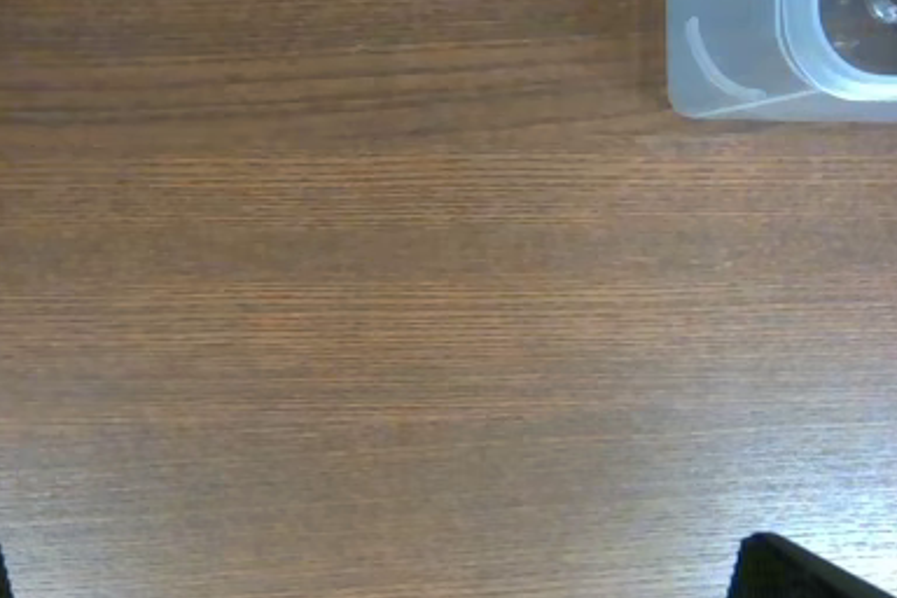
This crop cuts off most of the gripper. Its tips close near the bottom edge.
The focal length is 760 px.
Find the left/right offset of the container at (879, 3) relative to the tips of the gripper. 18.1 cm right.
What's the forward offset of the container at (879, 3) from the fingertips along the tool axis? Approximately 22.1 cm.
